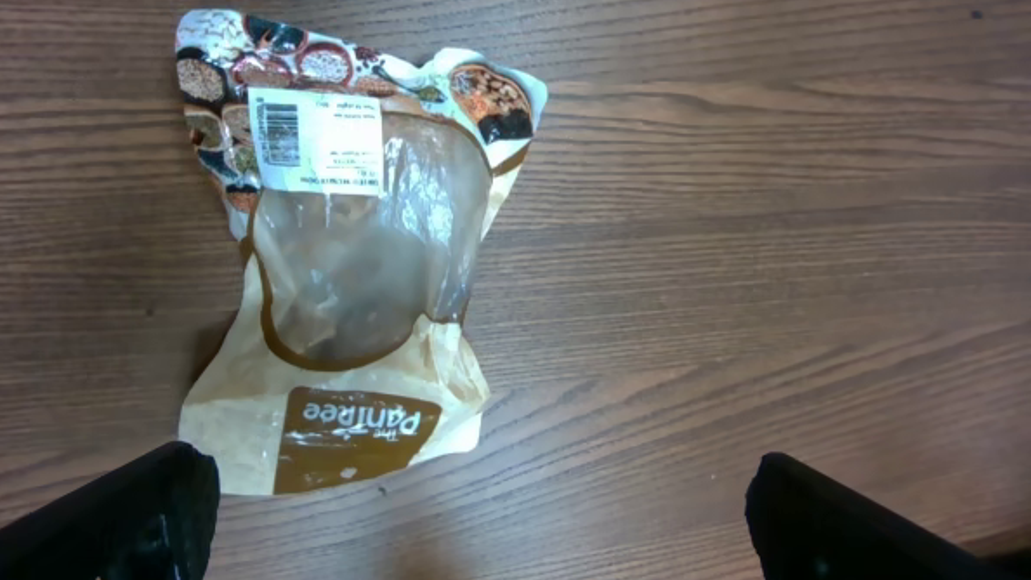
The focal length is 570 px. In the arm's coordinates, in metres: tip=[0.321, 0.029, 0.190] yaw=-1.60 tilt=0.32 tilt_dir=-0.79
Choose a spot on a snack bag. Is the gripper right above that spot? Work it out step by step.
Snack bag: pixel (361, 146)
Spot straight below the gripper: (396, 275)
Error right in the picture ~ -0.013 m
Error up in the picture ~ 0.054 m
Picture right, in the arm's axes = (cos(yaw), sin(yaw)) = (cos(-1.60), sin(-1.60)) = (-0.029, -1.000)
Picture up, in the arm's axes = (-sin(yaw), cos(yaw)) = (1.000, -0.029)
Move = error right * picture right + error up * picture up = -0.013 * (-0.029, -1.000) + 0.054 * (1.000, -0.029) = (0.054, 0.011) m
Goal = tip + move = (0.321, 0.029) + (0.054, 0.011) = (0.375, 0.040) m
Distance to move = sqrt(0.054**2 + 0.011**2) = 0.055 m
Lined up (within 0.02 m)? 0.055 >= 0.02, so no
